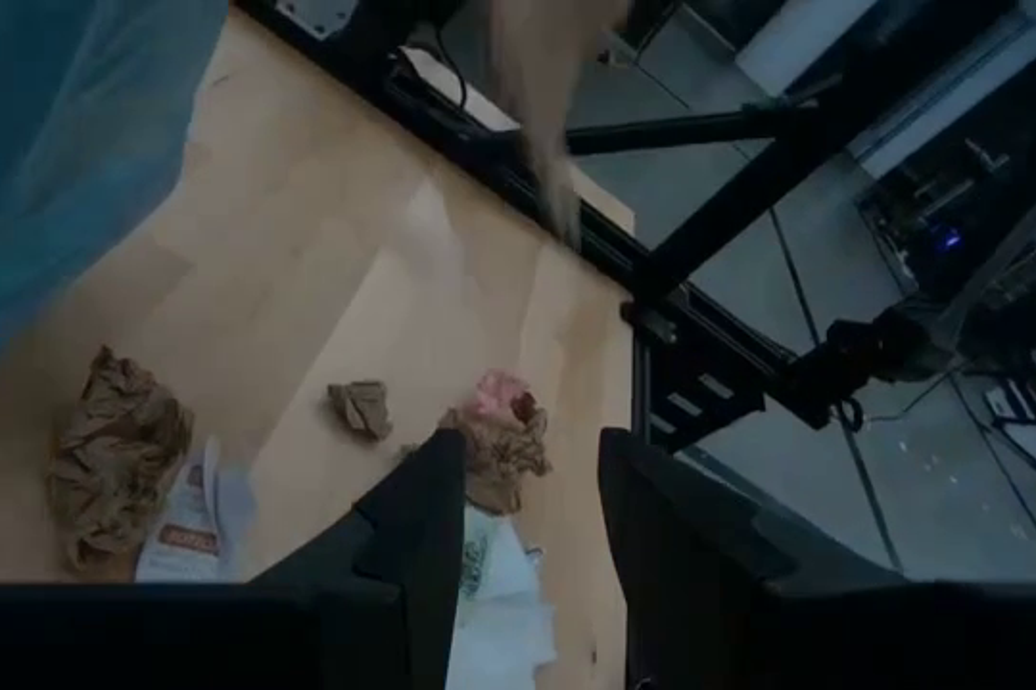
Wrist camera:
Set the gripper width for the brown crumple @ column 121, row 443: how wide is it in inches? Something like 1.9 in.
